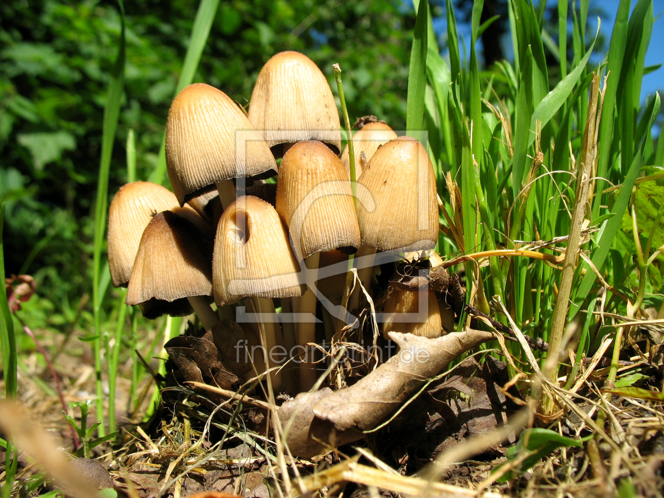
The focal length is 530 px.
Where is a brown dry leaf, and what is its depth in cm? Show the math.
Position in the image: (370, 393)
Edges: (286, 441), (492, 333)
Apparent size = sqrt((492 - 286)^2 + (441 - 333)^2) = 233 px
Physical size ≈ 6.5 cm
Distance from the camera = focal length * physical size / apparent size = 530 * 6.5 / 233 = 14.8 cm
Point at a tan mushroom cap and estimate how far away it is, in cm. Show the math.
Position in the image: (210, 142)
Edges: (176, 96), (236, 177)
Apparent size = sqrt((236 - 176)^2 + (177 - 96)^2) = 101 px
Physical size ≈ 3.1 cm
Distance from the camera = focal length * physical size / apparent size = 530 * 3.1 / 101 = 16.3 cm
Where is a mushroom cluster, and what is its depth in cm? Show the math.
Position in the image: (275, 219)
Edges: (110, 219), (437, 219)
Apparent size = 437 - 110 = 327 px
Physical size ≈ 10.2 cm
Distance from the camera = focal length * physical size / apparent size = 530 * 10.2 / 327 = 16.5 cm
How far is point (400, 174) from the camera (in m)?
0.15
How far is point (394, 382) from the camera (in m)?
0.15
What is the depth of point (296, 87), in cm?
17.8
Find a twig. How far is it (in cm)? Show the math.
Position in the image: (574, 233)
Edges: (545, 411), (598, 76)
Apparent size = sqrt((598 - 545)^2 + (411 - 76)^2) = 339 px
Physical size ≈ 9.6 cm
Distance from the camera = focal length * physical size / apparent size = 530 * 9.6 / 339 = 15.0 cm
